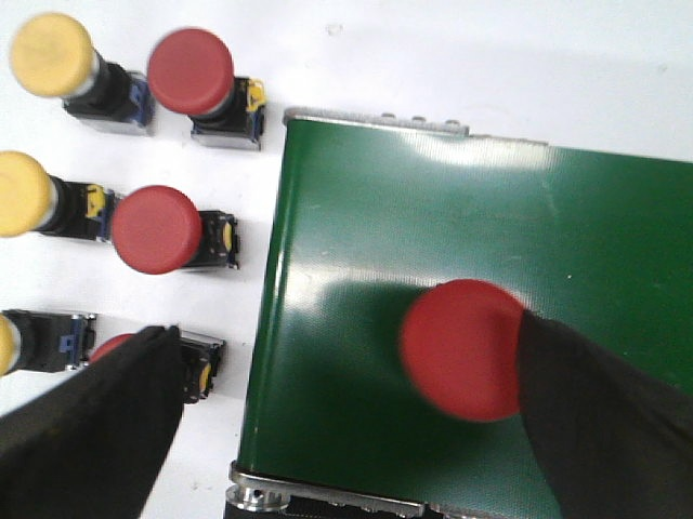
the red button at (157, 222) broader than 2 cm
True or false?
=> true
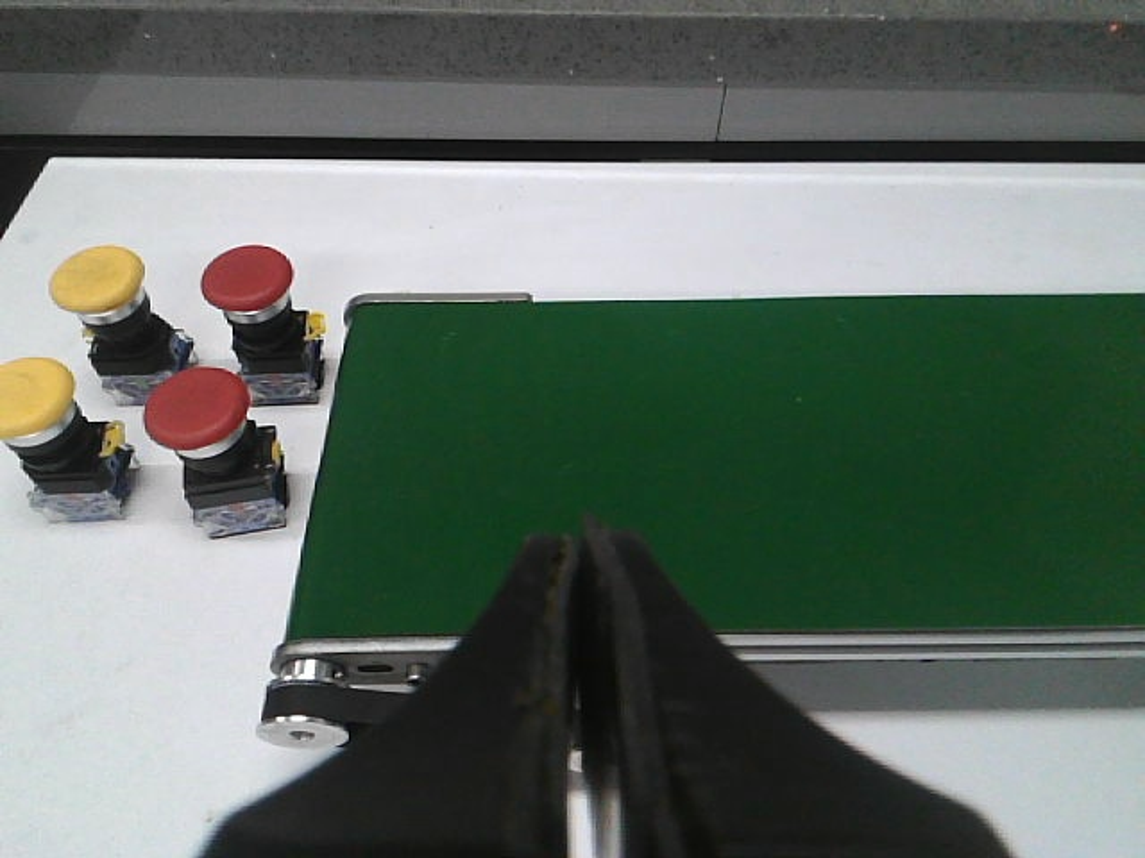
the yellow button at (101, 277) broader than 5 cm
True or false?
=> false
